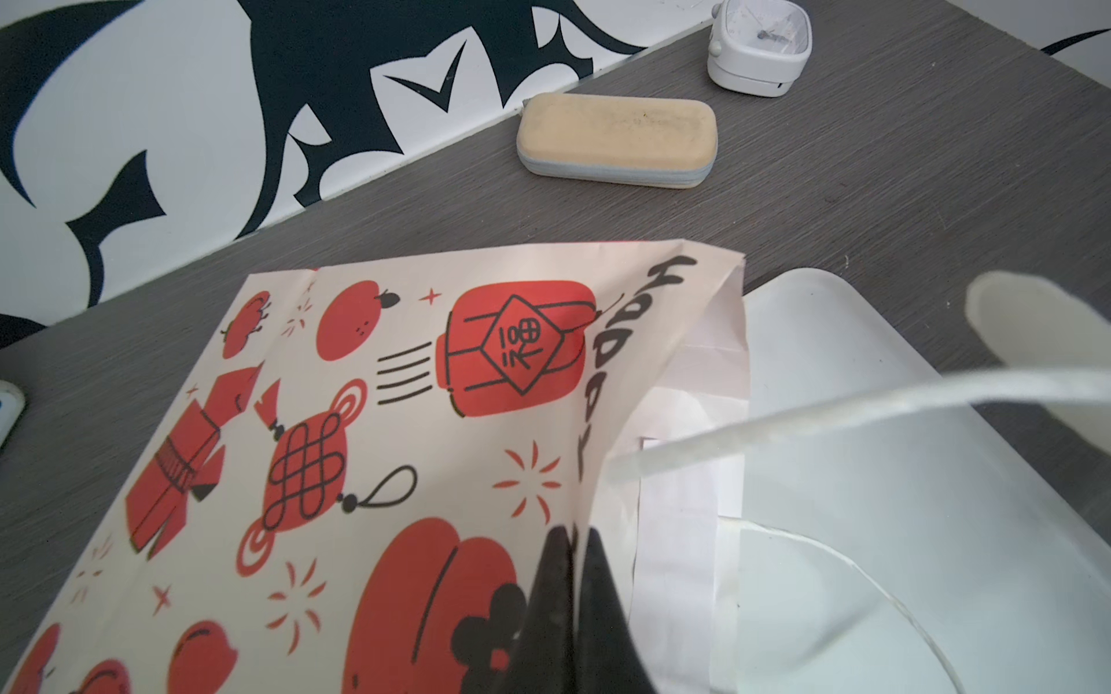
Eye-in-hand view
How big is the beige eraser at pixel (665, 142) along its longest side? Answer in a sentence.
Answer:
The span of the beige eraser at pixel (665, 142) along its longest direction is 6.7 in.
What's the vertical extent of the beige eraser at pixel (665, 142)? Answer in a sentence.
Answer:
As it sits, the beige eraser at pixel (665, 142) is 1.9 in tall.
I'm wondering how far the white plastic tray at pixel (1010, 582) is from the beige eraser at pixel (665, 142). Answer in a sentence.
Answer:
The straight-line distance between the beige eraser at pixel (665, 142) and the white plastic tray at pixel (1010, 582) is 13.5 in.
